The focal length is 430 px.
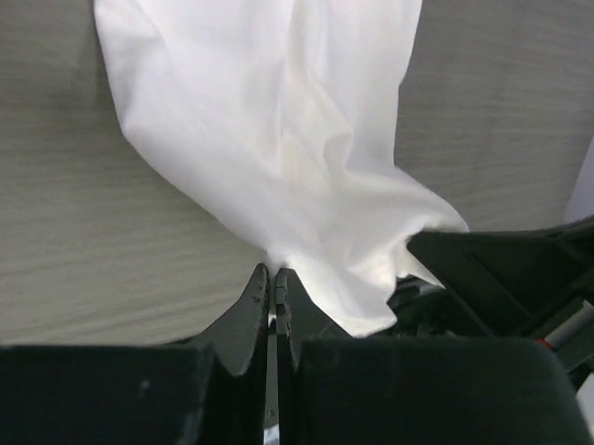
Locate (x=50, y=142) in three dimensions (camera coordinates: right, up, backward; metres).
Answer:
(-0.126, 0.041, -0.213)

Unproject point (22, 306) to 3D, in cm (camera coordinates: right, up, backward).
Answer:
(-15.5, -4.7, -23.3)

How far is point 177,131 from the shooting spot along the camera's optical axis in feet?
0.76

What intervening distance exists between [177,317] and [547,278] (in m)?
0.23

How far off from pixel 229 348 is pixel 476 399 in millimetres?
55

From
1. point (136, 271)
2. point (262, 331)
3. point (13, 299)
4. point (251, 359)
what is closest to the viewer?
point (251, 359)

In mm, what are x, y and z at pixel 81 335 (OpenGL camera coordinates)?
(-134, -71, -259)

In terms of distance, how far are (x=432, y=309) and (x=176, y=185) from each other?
1.105ft

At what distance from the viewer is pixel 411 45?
0.32m

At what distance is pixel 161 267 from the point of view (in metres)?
0.27

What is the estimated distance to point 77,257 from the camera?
0.24 metres

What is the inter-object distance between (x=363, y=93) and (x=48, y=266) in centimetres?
23.2

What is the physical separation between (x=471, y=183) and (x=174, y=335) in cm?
33.1

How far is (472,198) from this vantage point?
459mm

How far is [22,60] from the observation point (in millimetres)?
195

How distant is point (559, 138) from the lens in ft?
1.72

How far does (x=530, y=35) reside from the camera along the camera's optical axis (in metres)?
0.41

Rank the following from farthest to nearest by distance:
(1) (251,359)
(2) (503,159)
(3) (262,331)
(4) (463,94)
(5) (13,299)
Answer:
(2) (503,159) → (4) (463,94) → (5) (13,299) → (3) (262,331) → (1) (251,359)

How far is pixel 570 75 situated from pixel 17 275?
1.851 ft

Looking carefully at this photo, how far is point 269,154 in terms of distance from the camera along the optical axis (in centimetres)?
26.8

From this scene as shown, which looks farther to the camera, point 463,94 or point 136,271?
point 463,94

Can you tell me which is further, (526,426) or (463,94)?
(463,94)
